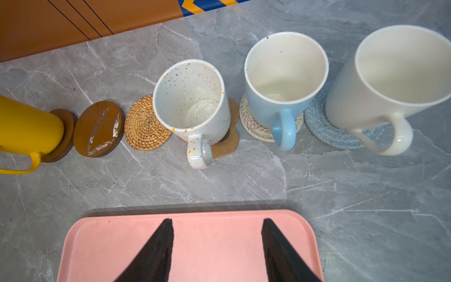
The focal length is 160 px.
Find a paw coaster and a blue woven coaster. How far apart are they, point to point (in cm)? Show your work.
Paw coaster: pixel (225, 146), depth ≈ 26.0 cm
Blue woven coaster: pixel (324, 131), depth ≈ 23.8 cm
Difference in the image plane ≈ 15.0 cm
Depth difference = 26.0 − 23.8 = 2.2 cm
Distance = √(difference in the image plane² + depth difference²) = √(15.0² + 2.2²) = 15.2 cm
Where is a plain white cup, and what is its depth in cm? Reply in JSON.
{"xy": [400, 70], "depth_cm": 17.9}
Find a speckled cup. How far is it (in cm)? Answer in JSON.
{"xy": [192, 102], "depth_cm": 27.4}
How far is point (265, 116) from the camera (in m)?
0.192
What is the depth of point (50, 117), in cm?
30.2
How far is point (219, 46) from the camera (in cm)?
32.7
